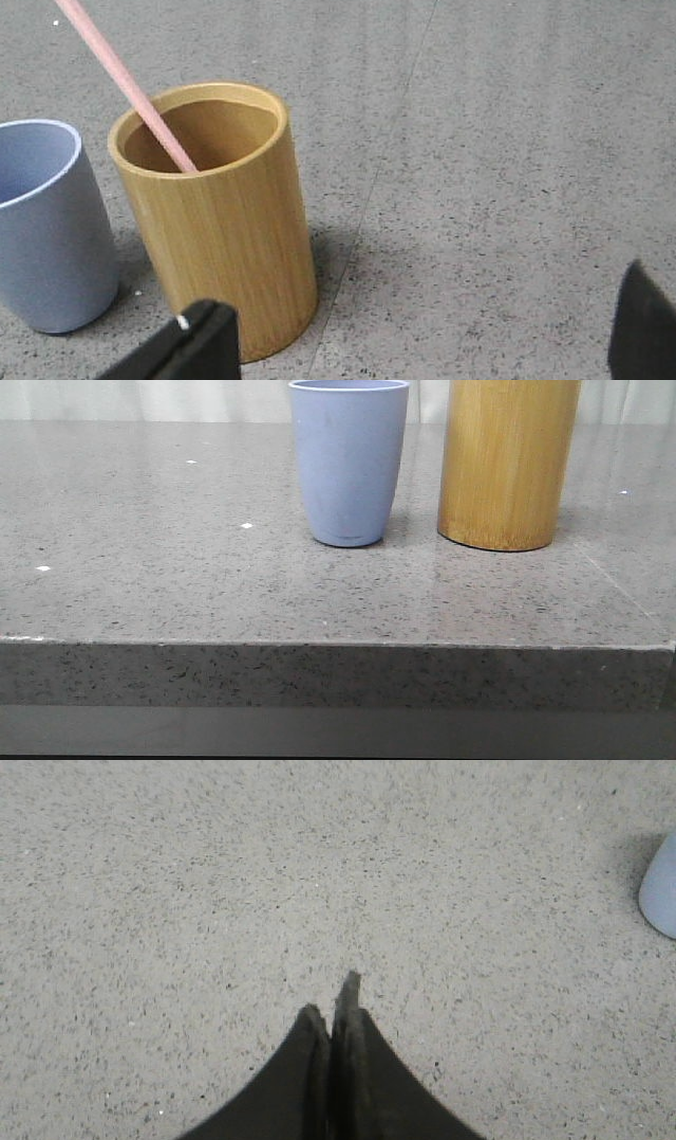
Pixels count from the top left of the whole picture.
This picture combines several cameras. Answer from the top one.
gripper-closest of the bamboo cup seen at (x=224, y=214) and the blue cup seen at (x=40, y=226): The bamboo cup.
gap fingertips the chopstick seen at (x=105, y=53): 25 cm.
